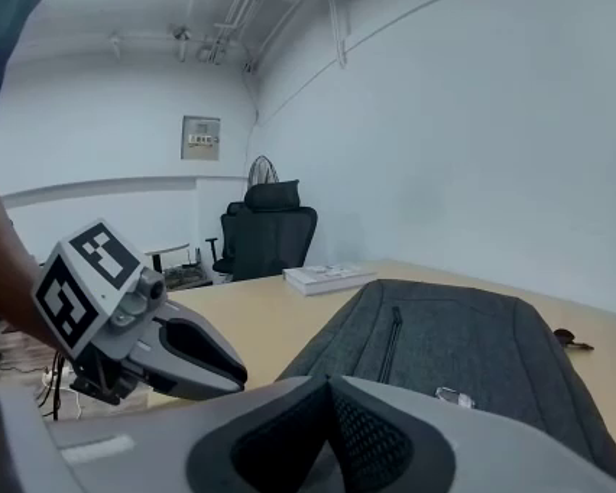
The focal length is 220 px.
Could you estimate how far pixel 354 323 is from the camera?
0.290m

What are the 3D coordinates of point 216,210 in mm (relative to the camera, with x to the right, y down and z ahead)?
(-1116, -447, 2594)

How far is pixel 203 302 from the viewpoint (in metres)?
0.525

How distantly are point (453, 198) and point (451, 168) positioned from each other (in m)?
0.126

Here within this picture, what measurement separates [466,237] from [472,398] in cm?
76.3

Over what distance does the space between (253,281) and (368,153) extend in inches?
36.12

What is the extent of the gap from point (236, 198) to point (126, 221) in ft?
4.297

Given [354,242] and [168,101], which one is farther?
[168,101]

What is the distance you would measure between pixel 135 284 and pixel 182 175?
265.9 cm

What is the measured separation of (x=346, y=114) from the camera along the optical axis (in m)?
1.261

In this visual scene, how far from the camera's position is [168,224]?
2.355 m

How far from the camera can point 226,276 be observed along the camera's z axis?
2.512 meters

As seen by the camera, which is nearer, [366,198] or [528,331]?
[528,331]

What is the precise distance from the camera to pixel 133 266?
16.7 centimetres

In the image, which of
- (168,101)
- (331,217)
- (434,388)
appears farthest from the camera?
(168,101)

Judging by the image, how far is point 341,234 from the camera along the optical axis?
1392 millimetres

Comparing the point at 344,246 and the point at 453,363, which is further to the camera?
the point at 344,246

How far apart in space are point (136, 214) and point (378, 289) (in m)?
2.762

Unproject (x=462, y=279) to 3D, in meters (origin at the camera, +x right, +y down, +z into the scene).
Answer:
(0.554, 0.113, 0.675)

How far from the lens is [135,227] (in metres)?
2.168

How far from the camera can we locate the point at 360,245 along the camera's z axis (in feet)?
4.106

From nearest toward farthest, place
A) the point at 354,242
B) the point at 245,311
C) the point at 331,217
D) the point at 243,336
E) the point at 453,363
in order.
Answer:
the point at 453,363, the point at 243,336, the point at 245,311, the point at 354,242, the point at 331,217

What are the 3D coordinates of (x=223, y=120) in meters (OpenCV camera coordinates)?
(-1.027, -1.517, 2.422)
